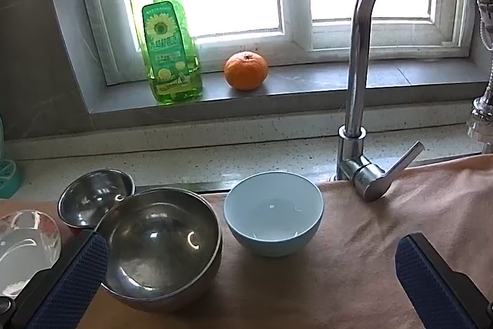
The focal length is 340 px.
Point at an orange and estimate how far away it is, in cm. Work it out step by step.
Pixel: (246, 70)
Edge pixels: (223, 71), (268, 71)
Span in pixels = 268 - 223 = 45 px
Actual span: about 7.6 cm
Depth = focal length * actual span / span in pixels = 340 * 7.6 / 45 = 57.4 cm
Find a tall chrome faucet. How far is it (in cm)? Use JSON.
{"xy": [358, 67], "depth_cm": 38.1}
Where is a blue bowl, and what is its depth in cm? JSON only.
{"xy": [274, 212], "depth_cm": 39.9}
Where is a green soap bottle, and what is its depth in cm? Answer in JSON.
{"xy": [168, 48], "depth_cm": 52.2}
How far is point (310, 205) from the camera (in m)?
0.381
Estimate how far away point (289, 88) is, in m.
0.594
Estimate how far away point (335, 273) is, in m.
0.350
